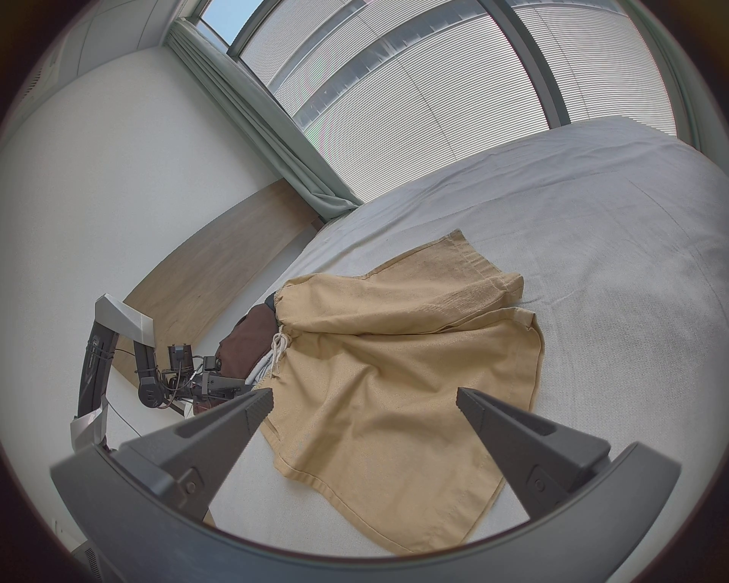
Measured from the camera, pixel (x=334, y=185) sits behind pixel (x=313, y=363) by 34.3 in.
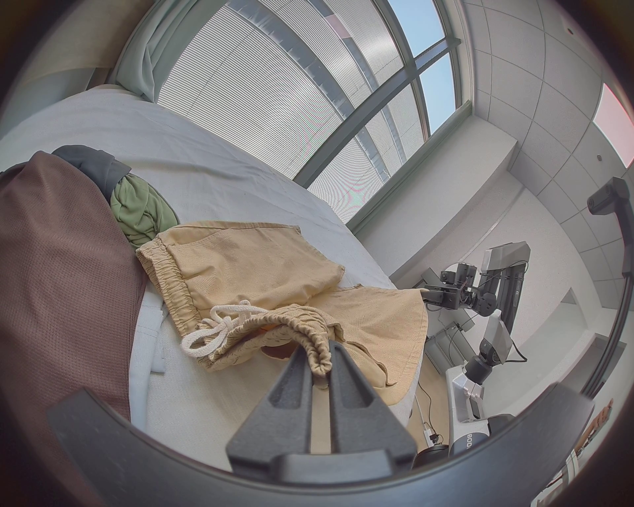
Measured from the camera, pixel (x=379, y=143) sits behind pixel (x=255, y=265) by 49.8 in.
